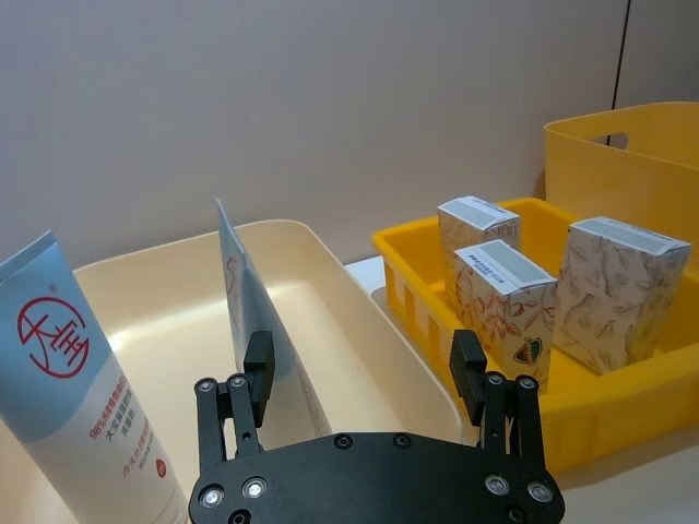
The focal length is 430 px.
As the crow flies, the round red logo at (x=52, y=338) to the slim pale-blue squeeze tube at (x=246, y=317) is nine centimetres.
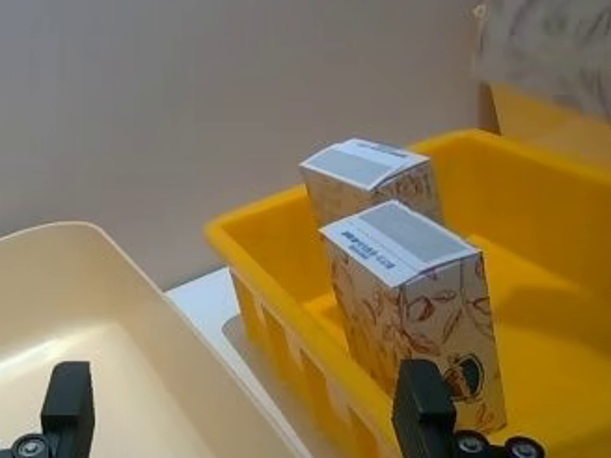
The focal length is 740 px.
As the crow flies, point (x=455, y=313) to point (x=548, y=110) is twenty-eight centimetres.
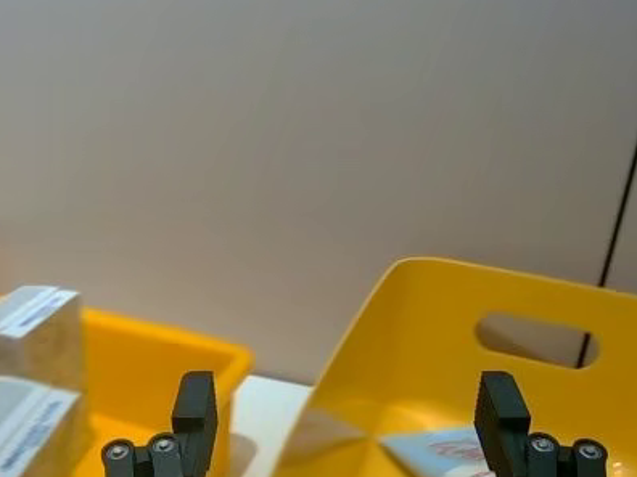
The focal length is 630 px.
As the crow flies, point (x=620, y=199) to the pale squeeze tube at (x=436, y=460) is twenty centimetres.
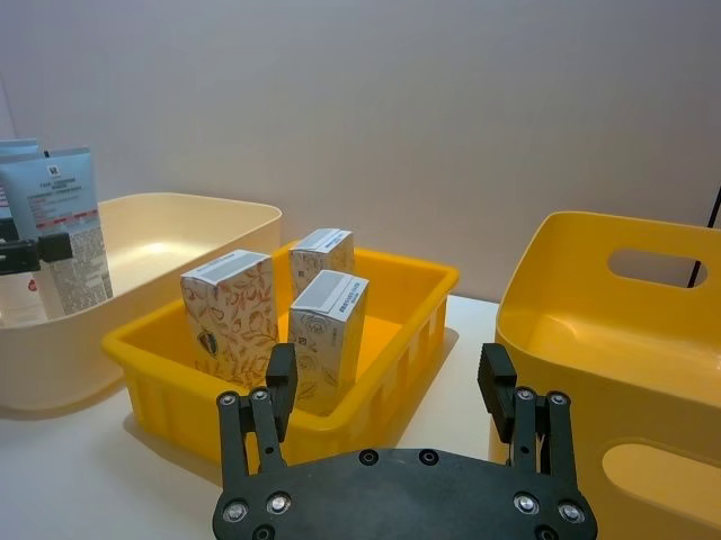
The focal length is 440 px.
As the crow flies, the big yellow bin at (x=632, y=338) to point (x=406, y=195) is twenty-eight centimetres.
